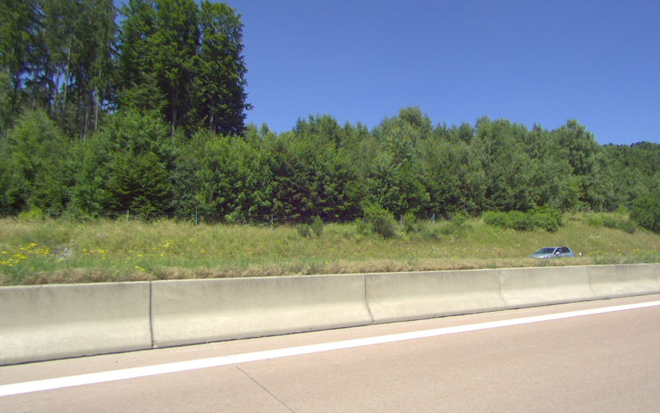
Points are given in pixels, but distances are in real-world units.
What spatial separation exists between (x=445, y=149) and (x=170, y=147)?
35.8m

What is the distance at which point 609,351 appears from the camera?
5.66m

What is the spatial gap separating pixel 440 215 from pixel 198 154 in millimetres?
30989

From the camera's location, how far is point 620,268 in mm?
12111

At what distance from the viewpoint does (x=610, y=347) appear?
5.99 m

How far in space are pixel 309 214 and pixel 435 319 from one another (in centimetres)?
3503

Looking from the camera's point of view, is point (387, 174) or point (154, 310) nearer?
point (154, 310)

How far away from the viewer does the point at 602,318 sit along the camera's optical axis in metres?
7.92

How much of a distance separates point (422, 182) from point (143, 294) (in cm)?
4650

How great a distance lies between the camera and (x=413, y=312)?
7741mm

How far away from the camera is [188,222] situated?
110ft

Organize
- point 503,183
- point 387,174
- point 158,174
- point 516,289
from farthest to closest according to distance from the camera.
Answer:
1. point 503,183
2. point 387,174
3. point 158,174
4. point 516,289

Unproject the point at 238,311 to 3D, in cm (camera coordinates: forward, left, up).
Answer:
(615, 132, -145)

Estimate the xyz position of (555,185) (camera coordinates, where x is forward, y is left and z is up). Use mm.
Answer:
(67028, -34118, 2925)

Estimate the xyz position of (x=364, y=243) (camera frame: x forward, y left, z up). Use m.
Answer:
(36.44, -2.86, -3.01)

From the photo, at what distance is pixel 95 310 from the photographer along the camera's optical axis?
5224mm

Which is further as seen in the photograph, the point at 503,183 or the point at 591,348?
the point at 503,183

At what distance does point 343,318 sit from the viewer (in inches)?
275

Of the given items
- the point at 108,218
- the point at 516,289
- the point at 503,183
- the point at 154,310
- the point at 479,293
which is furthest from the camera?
the point at 503,183

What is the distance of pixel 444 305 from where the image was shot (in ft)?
26.9

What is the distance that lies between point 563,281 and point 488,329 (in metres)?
4.91

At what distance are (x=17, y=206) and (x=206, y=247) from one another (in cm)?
1867

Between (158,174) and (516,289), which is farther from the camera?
(158,174)
